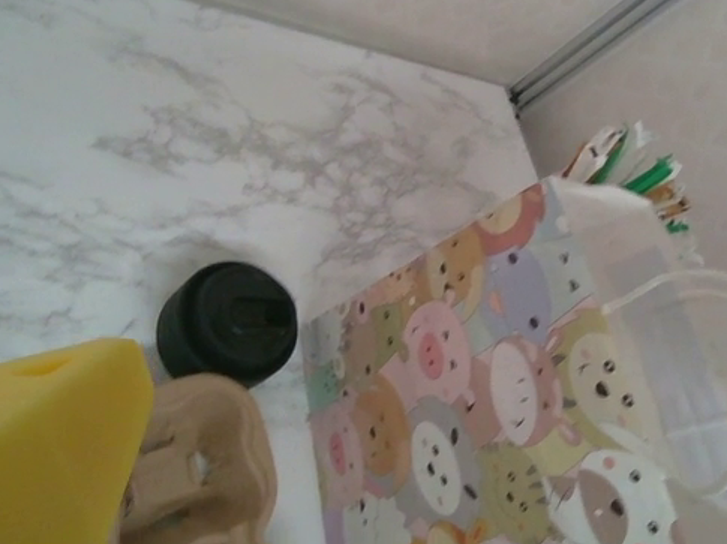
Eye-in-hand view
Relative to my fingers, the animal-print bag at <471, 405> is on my right.
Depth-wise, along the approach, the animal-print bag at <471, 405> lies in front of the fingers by 0.15 m.
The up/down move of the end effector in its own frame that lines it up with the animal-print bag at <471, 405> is 0.19 m down.
